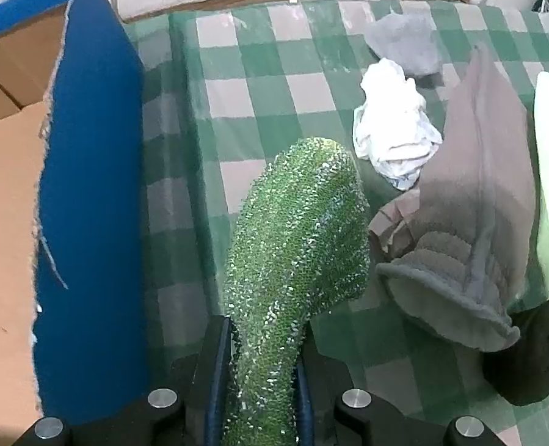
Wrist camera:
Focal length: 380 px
Q: Please report the distance between the lens and the green sparkly cloth. Answer in cm.
A: 10 centimetres
Q: Where along the depth axis is the point at (x=187, y=95), counting from the camera? Answer in cm.
A: 25 centimetres
Q: I need the depth offset of the point at (x=140, y=5) relative to the point at (x=333, y=124), please. Answer in cm.
A: 49 centimetres
